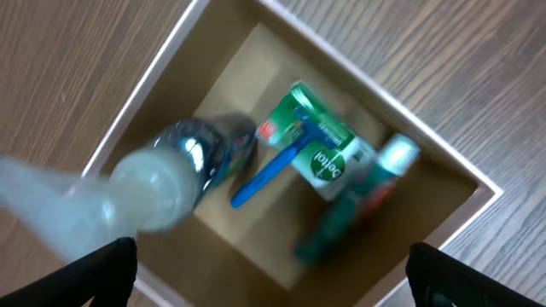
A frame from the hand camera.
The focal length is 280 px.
Which way would you flick the white cap at (398,154), right or left from the camera's view, to widen its gap to the blue razor at (273,166)? Right.
Consider two statements: the white cap at (398,154) is to the right of the blue razor at (273,166), and the white cap at (398,154) is to the left of the blue razor at (273,166). Which statement holds, the second claim or the first claim? The first claim.
